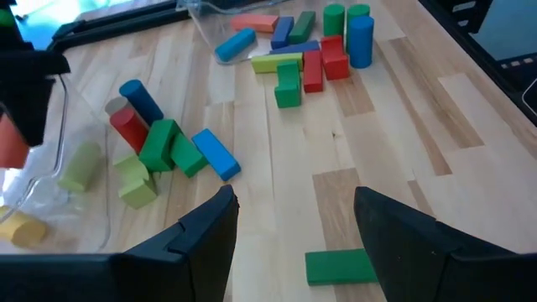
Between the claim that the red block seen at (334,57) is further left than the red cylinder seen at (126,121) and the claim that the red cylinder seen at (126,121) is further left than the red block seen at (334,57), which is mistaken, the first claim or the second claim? The first claim.
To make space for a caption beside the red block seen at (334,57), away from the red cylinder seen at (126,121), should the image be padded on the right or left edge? Right.
